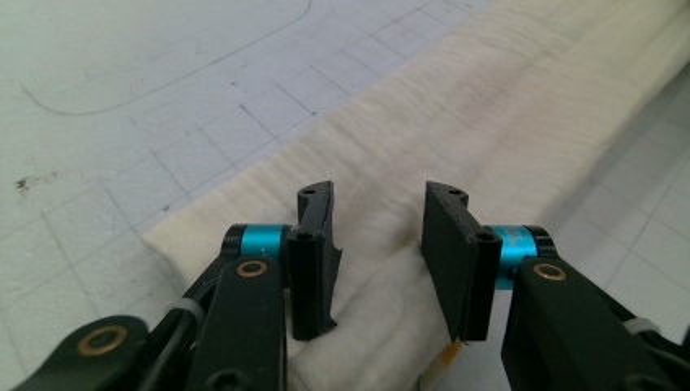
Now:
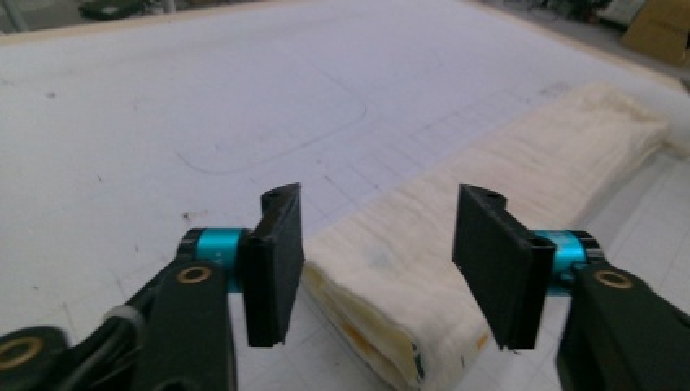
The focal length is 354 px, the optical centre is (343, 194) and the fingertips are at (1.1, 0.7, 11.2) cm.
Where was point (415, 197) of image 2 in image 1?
[353, 136]
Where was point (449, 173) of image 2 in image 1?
[411, 86]
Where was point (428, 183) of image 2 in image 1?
[377, 106]
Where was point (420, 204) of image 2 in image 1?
[360, 149]
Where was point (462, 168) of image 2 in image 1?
[432, 76]
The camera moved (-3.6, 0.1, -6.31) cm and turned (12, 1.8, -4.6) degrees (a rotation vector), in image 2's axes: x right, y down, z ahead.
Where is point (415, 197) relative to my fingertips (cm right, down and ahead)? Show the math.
In image 1: (353, 136)
Lens distortion: small
Corrected for the turn = (353, 136) rotated by (-12, -1.8, 4.6) degrees = (343, 211)
Parallax in x = 343 - 415 = -72 px
Pixels from centre = 343 - 343 = 0 px
Depth = (focal length * move right - pixels from centre * move ahead) / parallax = (354 * (-3.6) - 0 * (-6.31)) / (-72) = (-1274.4 - 0) / (-72) = -1274.4 / (-72) = 17.7 cm
Right of the camera = (x - centre x) * depth / focal length = (415 - 343) * 17.7 / 354 = 3.6 cm
Down from the camera = (y - centre y) * depth / focal length = (197 - 194) * 17.7 / 354 = 0.1 cm
From the fingertips = (right, down, depth) - fingertips = (3.6, 0.1, 17.7) - (1.1, 0.7, 11.2) = (2.5, -0.6, 6.5) cm
Is that point where the fingertips would close? no
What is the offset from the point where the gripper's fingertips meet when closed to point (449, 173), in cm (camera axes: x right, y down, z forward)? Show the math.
In image 1: (411, 86)
Lens distortion: small
Corrected for the turn = (411, 86) rotated by (-12, -1.8, 4.6) degrees = (402, 169)
Parallax in x = 402 - 449 = -47 px
Pixels from centre = 402 - 343 = 59 px
Depth = (focal length * move right - pixels from centre * move ahead) / parallax = (354 * (-3.6) - 59 * (-6.31)) / (-47) = (-1274.4 - (-372.29)) / (-47) = -902.11 / (-47) = 19.2 cm
Right of the camera = (x - centre x) * depth / focal length = (449 - 343) * 19.2 / 354 = 5.7 cm
Down from the camera = (y - centre y) * depth / focal length = (173 - 194) * 19.2 / 354 = -1.1 cm
From the fingertips = (right, down, depth) - fingertips = (5.7, -1.1, 19.2) - (1.1, 0.7, 11.2) = (4.6, -1.8, 8.0) cm
Is that point where the fingertips would close? no
